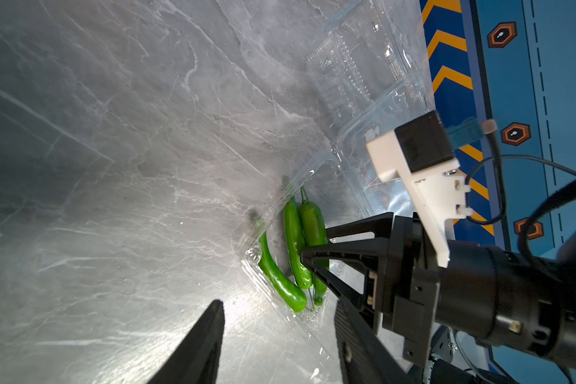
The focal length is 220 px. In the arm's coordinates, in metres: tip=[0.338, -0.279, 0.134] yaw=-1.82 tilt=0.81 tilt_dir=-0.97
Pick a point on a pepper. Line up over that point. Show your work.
Pepper: at (295, 242)
Where the gripper would land: (207, 263)
Error right in the picture ≈ 0.085 m
Error up in the picture ≈ 0.013 m
Picture right, in the arm's axes = (cos(yaw), sin(yaw)) = (cos(-1.82), sin(-1.82)) = (-0.247, -0.969)
Picture up, in the arm's axes = (-sin(yaw), cos(yaw)) = (0.969, -0.247)
Move = error right × picture right + error up × picture up = 0.085 × (-0.247, -0.969) + 0.013 × (0.969, -0.247) = (-0.008, -0.086) m
Goal = tip + move = (0.338, -0.279) + (-0.008, -0.086) = (0.330, -0.365) m
Distance to move = √((-0.008)² + (-0.086)²) = 0.086 m
Lined up before the move (within 0.02 m)? 0.086 ≥ 0.02, so no
